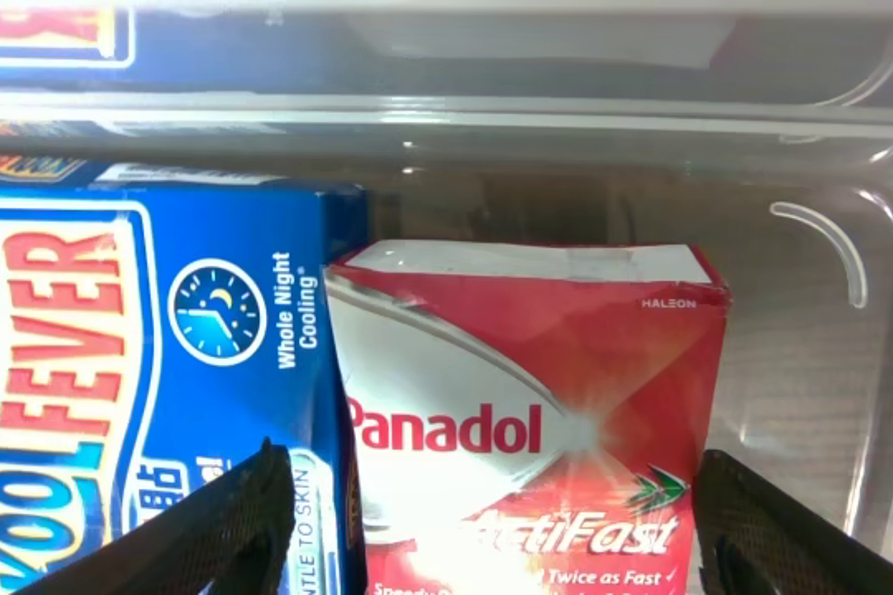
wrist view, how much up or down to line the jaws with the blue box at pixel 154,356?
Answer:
1.7 cm up
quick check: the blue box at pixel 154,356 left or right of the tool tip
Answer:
Left
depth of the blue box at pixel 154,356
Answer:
~10.4 cm
